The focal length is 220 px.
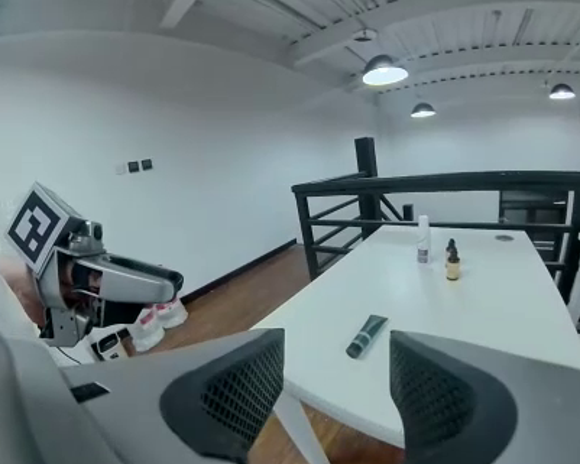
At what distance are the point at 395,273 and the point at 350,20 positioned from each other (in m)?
3.15

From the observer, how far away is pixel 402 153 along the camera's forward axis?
17.288 ft

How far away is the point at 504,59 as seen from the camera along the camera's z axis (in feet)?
6.22

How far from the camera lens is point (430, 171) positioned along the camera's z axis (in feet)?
16.04

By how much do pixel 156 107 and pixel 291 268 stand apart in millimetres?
2204

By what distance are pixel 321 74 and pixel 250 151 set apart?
2.22m

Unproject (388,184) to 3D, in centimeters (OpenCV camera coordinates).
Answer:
(44.8, -22.3, 91.8)

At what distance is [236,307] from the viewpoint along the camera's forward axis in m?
2.01

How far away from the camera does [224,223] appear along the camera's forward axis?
2510mm

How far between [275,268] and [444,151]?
202.73 inches

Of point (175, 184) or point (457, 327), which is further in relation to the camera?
point (175, 184)

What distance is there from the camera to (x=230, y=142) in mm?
2451

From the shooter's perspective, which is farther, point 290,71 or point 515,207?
point 515,207

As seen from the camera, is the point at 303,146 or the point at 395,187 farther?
the point at 303,146

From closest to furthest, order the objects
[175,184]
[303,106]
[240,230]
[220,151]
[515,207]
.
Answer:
[175,184] → [220,151] → [240,230] → [303,106] → [515,207]

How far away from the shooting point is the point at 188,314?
2025 mm

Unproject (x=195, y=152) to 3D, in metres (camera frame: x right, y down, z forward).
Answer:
(-1.001, -0.809, 2.194)

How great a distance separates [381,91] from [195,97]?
5173 mm

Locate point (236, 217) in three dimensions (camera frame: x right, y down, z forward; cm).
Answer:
(-63.3, -16.7, 260.7)

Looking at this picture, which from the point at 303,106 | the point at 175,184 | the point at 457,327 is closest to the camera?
the point at 457,327

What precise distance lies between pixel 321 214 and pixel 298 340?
119.5 cm

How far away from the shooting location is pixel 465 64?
7.905 feet

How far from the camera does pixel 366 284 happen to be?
0.53 m
